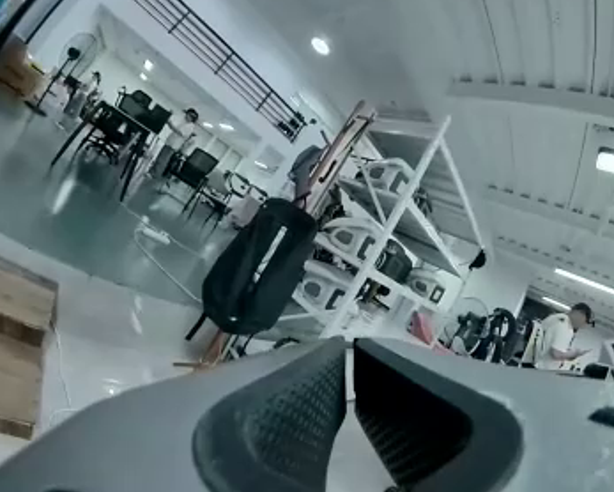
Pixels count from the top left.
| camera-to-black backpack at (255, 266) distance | 1.08 m |
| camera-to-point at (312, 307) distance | 1.57 m |
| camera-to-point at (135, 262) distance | 1.61 m |
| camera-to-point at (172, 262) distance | 2.00 m |
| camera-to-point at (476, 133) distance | 2.41 m |
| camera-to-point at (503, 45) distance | 1.29 m |
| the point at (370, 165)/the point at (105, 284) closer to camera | the point at (105, 284) |
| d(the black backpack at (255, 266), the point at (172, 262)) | 1.24 m |
